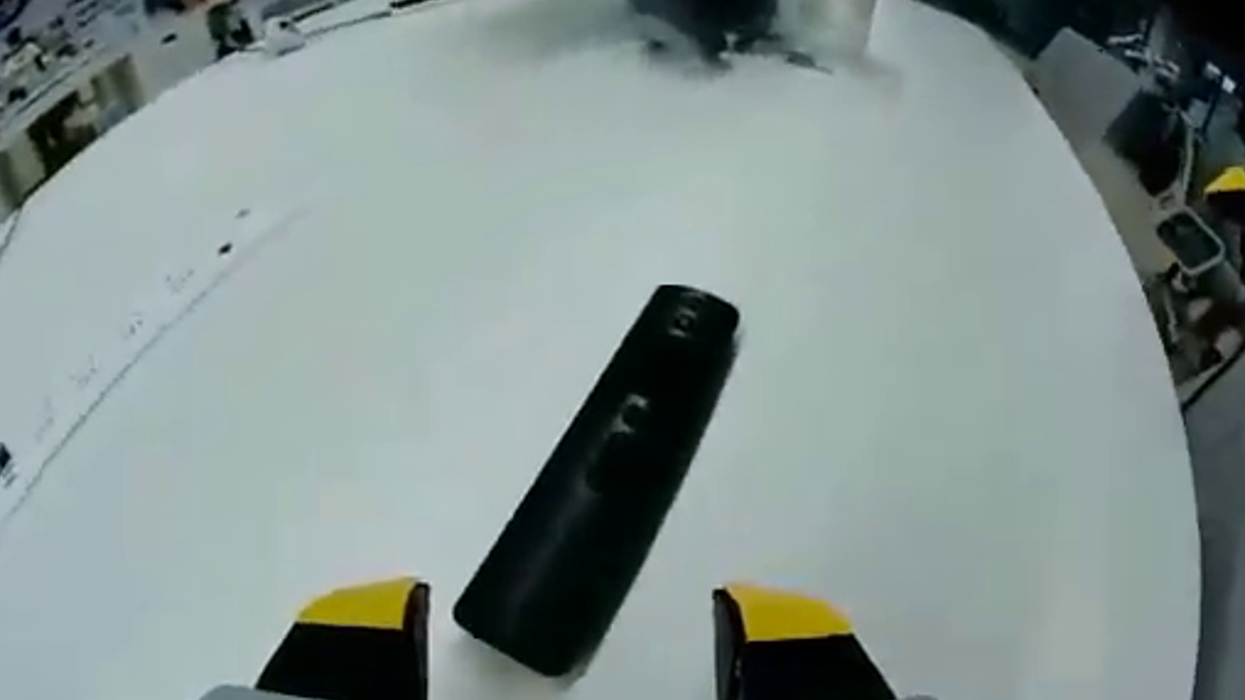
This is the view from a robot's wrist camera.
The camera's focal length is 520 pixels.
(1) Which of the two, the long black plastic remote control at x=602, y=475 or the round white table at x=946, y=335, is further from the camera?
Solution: the round white table
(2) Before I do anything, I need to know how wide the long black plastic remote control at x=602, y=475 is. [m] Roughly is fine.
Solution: 0.04m
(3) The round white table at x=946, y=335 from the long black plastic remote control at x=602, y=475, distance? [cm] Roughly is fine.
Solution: 19cm
